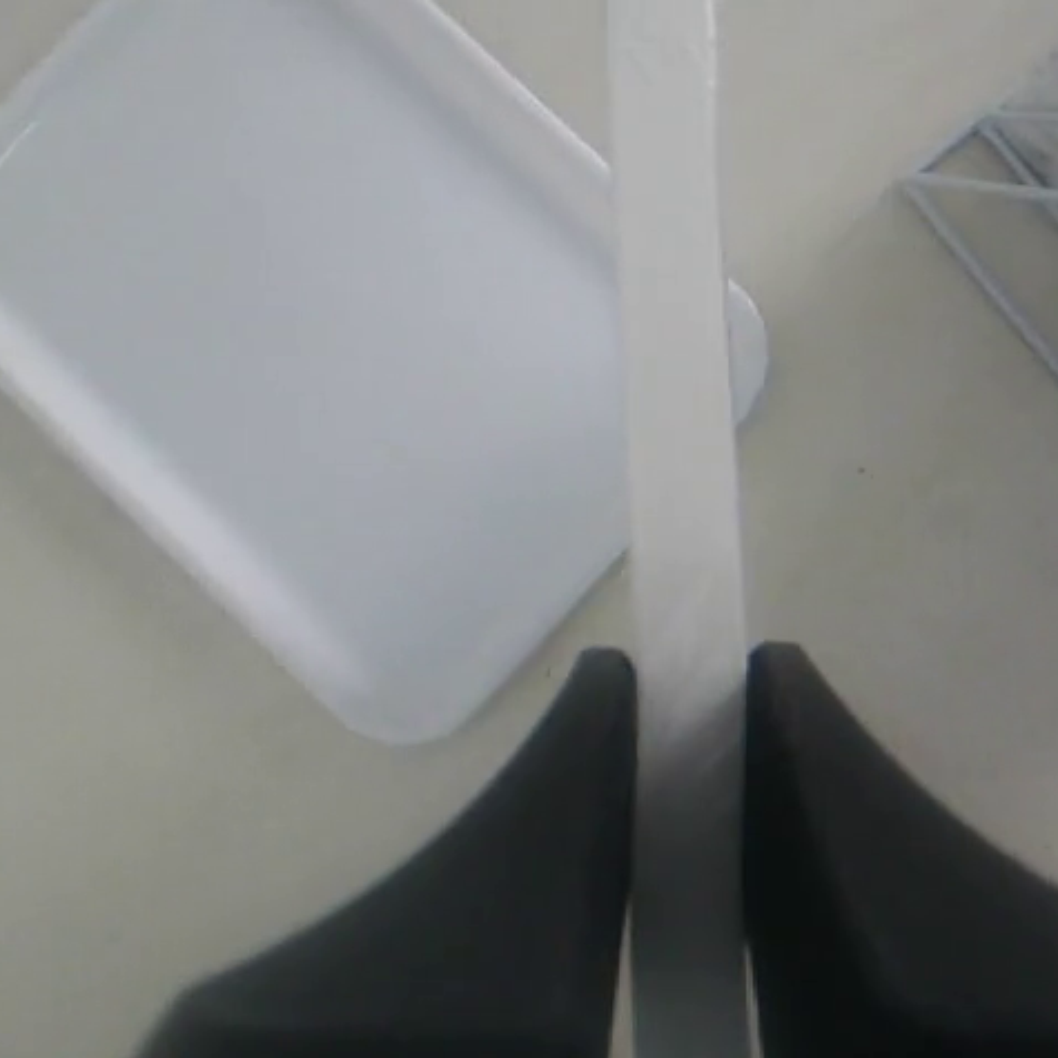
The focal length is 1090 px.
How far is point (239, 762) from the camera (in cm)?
38.3
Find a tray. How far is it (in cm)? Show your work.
Location: (292, 335)
Edge pixels: (63, 43), (604, 569)
Span in the image = √((604 − 63)² + (569 − 43)²) = 755 px
Physical span ≈ 27.4 cm
Distance from the camera = focal length × physical span / span in the image = 1090 × 27.4 / 755 = 39.6 cm
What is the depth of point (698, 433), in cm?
11.1
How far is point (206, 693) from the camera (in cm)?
38.6
